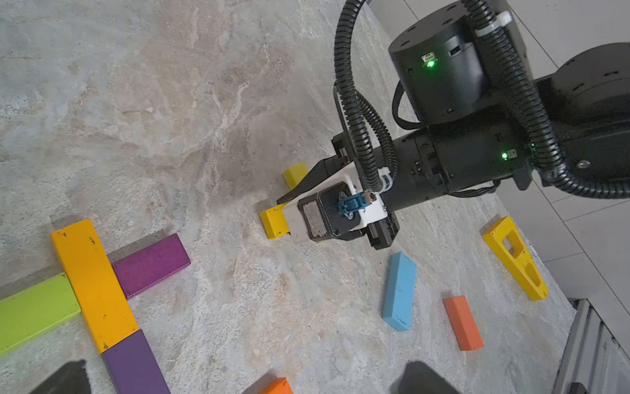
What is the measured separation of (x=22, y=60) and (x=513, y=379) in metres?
0.66

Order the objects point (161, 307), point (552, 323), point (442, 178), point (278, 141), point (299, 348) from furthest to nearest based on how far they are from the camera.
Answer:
1. point (552, 323)
2. point (278, 141)
3. point (299, 348)
4. point (442, 178)
5. point (161, 307)

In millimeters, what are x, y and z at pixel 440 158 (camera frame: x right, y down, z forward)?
(91, -28, 276)

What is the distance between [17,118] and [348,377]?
14.51 inches

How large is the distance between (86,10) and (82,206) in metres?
0.21

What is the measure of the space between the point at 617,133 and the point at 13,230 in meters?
0.39

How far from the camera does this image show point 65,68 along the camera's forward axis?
0.877 feet

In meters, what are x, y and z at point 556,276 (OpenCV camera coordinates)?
(0.448, 0.140, 0.747)

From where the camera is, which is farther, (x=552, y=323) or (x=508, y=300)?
(x=552, y=323)

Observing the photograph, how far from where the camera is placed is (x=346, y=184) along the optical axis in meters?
0.26

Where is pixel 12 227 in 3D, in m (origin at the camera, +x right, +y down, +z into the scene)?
(-0.219, 0.021, 0.200)

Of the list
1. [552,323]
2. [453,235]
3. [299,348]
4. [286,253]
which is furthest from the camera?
[552,323]

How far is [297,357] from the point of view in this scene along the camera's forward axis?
30.8 centimetres

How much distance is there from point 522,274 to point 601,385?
0.636 feet

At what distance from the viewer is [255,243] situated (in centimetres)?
32.6

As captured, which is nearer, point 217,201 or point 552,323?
point 217,201

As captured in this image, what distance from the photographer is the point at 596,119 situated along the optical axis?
239 millimetres

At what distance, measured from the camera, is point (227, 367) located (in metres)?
0.26

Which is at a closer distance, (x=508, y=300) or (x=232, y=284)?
(x=232, y=284)

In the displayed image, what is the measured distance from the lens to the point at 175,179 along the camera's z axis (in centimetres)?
29.7

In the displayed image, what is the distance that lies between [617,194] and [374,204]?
14.2cm

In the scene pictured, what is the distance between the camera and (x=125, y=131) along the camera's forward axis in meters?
0.28

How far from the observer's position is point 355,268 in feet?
1.31
